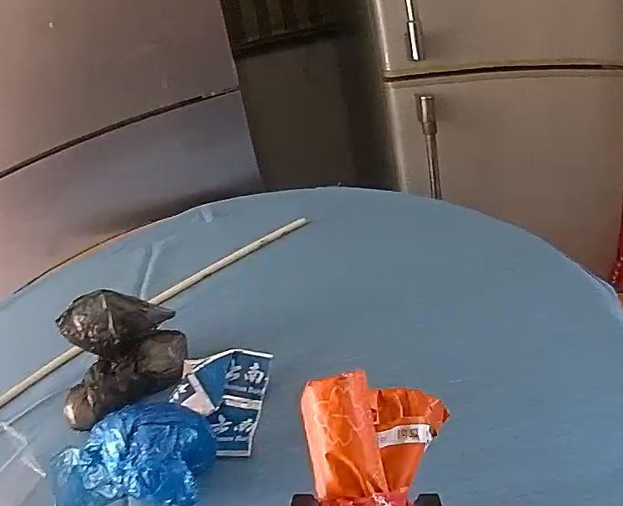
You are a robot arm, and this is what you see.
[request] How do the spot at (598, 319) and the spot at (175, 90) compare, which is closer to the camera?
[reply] spot at (598, 319)
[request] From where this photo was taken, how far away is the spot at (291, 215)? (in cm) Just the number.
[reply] 68.5
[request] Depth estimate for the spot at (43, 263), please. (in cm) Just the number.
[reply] 85.8
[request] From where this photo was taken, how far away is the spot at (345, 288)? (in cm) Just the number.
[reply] 49.0
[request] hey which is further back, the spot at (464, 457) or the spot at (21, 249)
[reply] spot at (21, 249)
